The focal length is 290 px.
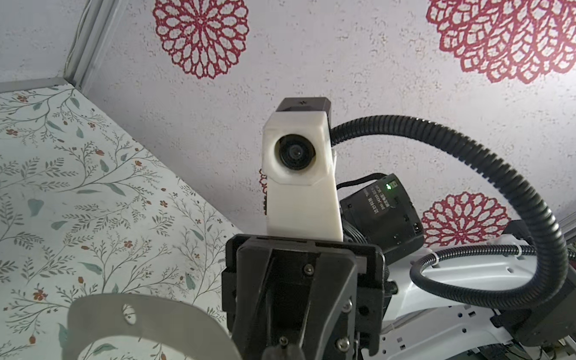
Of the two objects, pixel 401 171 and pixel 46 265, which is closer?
pixel 46 265

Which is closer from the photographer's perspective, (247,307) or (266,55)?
(247,307)

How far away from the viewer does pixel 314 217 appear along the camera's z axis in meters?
0.174

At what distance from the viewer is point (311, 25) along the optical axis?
594 mm

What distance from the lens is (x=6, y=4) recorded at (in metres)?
0.471

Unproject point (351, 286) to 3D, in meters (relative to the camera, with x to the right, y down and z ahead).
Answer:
(0.033, 0.052, 0.148)

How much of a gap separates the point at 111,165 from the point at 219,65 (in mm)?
297

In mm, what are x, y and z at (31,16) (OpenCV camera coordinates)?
(-456, -271, 520)

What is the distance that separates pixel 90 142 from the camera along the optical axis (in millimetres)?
561

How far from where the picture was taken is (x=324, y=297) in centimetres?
13.6

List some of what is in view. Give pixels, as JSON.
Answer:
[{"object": "keyring", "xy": [144, 322]}]

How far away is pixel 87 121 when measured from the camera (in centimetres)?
59.1

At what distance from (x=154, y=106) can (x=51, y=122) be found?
213 mm

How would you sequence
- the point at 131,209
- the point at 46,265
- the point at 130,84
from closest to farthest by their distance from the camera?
1. the point at 46,265
2. the point at 131,209
3. the point at 130,84

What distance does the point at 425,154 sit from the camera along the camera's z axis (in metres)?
0.648

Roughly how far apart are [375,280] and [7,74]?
28.65 inches

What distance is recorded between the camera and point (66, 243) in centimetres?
40.3

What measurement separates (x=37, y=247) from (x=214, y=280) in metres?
0.273
